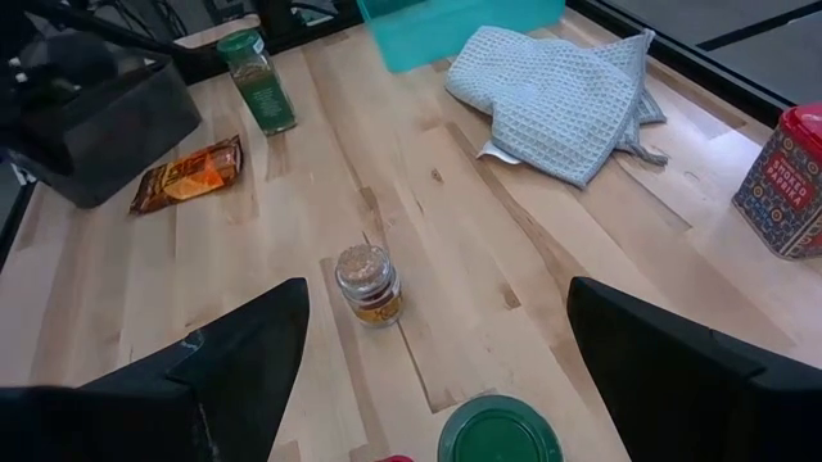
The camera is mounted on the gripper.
<question>With the cloth located at (563, 95) as the goal, is the required motion of the green-capped jar to the left or to the right in the image?
[A] left
[B] right</question>
<answer>B</answer>
<question>Going straight, would the gripper go more than 0.03m wide of the green cap located at (495, 431)?
[A] Yes
[B] No</question>
<answer>A</answer>
<question>In the image, should the cloth located at (563, 95) move up or down to reach the green cap located at (495, 431)?
[A] up
[B] down</question>
<answer>B</answer>
<question>Would you say the green cap located at (495, 431) is farther from the viewer than the cloth located at (563, 95), or closer to the viewer?
[A] farther
[B] closer</question>
<answer>B</answer>
<question>If the camera-carrying gripper advances 0.5m, do the fingertips stop short of the point even with the green-capped jar?
[A] No
[B] Yes</question>
<answer>A</answer>
<question>On the screen, to get to the green-capped jar, which vertical direction does the green cap located at (495, 431) need to take?
[A] down
[B] up</question>
<answer>B</answer>
